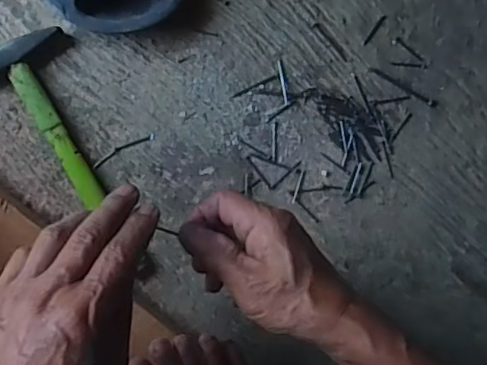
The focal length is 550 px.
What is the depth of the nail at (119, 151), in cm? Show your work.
Edges: (92, 166), (152, 133)
True size: about 6.5 cm
Apparent size = sqrt((152 - 92)^2 + (166 - 133)^2) = 68 px
Depth = focal length * true size / apparent size = 550 * 6.5 / 68 = 52.6 cm
